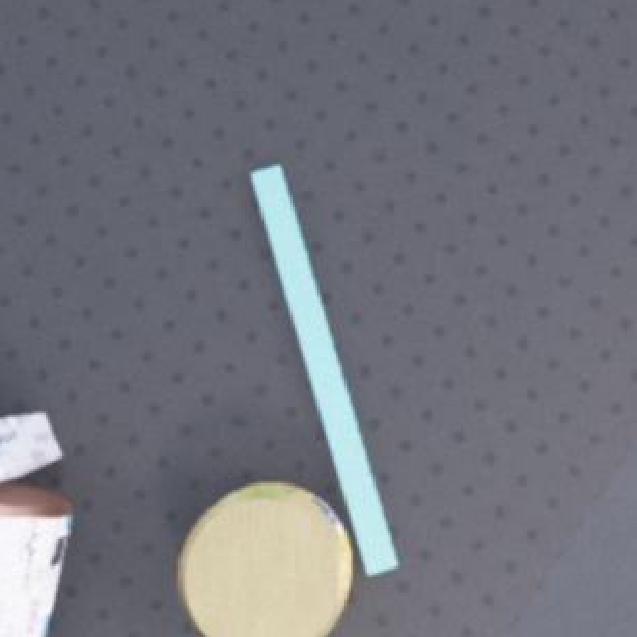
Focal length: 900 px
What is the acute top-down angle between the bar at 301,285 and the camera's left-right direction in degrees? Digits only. 74
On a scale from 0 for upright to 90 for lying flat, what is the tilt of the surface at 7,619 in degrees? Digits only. 45
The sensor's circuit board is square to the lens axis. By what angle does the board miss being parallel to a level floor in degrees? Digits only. 6
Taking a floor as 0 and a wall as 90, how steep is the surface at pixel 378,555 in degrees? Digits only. 1
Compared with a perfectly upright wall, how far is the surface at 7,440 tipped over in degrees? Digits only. 0
